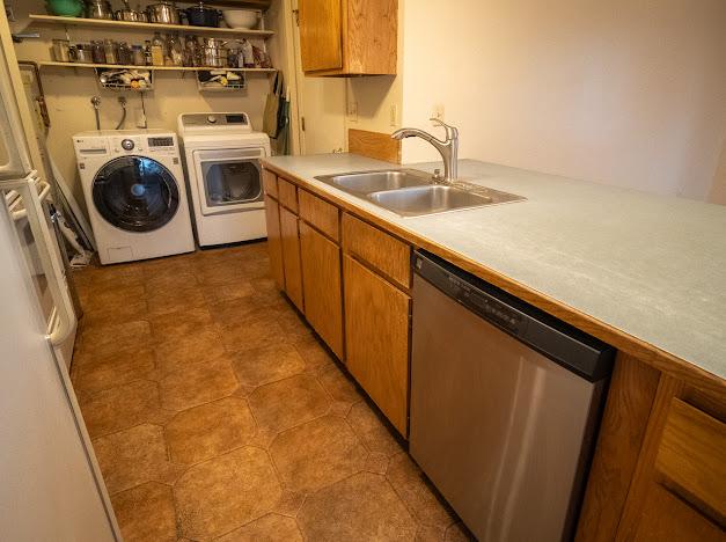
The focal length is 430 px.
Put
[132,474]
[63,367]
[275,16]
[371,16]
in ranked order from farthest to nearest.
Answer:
[275,16] > [371,16] > [132,474] > [63,367]

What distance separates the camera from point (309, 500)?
1405 mm

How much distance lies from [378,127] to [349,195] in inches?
38.4

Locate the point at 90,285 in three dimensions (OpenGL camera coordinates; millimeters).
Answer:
(-1869, -99, -2984)

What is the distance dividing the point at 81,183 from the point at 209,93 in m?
1.33

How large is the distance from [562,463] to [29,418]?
95 cm

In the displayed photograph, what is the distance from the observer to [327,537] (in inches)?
50.7

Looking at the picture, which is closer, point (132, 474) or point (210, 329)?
point (132, 474)

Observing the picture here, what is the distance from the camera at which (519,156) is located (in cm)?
271

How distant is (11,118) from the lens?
2.57 ft

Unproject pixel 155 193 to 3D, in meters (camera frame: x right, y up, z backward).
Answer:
(-1.58, 0.59, -3.31)

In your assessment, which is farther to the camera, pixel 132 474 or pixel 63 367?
pixel 132 474

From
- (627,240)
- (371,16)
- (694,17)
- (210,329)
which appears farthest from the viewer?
(694,17)

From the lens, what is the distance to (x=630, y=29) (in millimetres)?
2793

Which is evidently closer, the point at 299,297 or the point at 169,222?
the point at 299,297

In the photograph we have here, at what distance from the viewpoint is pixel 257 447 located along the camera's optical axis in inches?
63.6

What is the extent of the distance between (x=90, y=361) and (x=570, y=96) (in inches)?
123

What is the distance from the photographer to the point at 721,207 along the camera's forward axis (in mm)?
1468

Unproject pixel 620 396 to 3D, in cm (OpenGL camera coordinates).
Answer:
(46, -22, -77)

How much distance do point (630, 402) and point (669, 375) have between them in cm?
13

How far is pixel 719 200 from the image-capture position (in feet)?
11.9

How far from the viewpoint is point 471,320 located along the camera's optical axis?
1040 mm

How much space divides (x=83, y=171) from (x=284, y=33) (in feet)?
6.19
